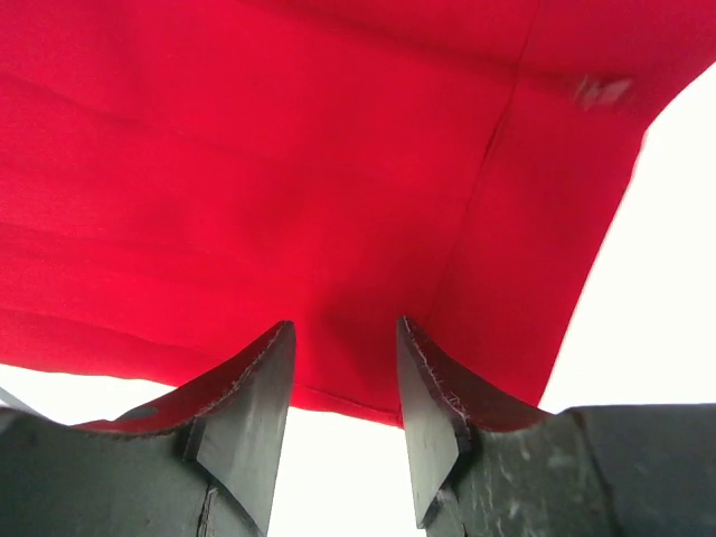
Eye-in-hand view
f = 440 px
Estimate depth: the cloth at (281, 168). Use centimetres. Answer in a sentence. From where the picture was taken, the cloth at (281, 168) is about 15.0 centimetres away.
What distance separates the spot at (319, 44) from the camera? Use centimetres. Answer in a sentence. In camera coordinates, the spot at (319, 44) has a depth of 13.2 centimetres.
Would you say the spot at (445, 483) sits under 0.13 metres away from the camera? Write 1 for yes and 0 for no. 1
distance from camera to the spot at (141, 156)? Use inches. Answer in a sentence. In this image, the depth of the spot at (141, 156) is roughly 6.2 inches.
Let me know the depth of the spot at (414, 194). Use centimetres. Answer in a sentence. The range from the camera to the spot at (414, 194) is 14.5 centimetres.
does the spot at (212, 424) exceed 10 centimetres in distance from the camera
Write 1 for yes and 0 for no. 0
